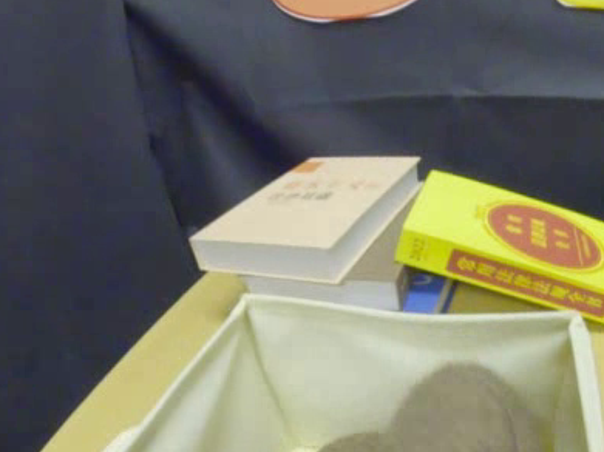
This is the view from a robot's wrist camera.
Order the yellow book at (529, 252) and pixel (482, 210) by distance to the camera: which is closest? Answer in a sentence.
The yellow book at (529, 252) is closest.

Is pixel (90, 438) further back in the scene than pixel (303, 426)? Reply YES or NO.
YES

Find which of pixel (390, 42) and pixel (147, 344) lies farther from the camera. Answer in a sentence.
Pixel (390, 42) is farther.

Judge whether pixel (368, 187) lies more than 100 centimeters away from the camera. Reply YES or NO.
NO

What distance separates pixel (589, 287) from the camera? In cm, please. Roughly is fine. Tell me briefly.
About 39 centimeters from the camera.

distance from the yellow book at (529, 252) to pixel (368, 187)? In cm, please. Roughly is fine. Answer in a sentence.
I'd say 23 centimeters.

